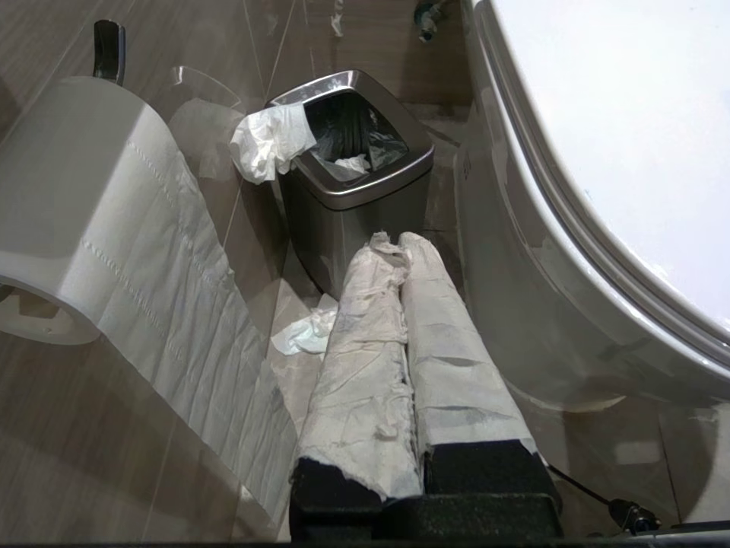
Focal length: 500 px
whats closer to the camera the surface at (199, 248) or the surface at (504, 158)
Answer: surface at (199, 248)
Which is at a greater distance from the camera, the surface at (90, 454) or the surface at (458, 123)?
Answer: surface at (458, 123)
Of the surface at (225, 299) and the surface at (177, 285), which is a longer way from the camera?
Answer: surface at (225, 299)
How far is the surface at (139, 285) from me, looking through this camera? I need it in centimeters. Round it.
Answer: 21
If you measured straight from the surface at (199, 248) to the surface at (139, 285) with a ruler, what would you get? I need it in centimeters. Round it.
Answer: 6
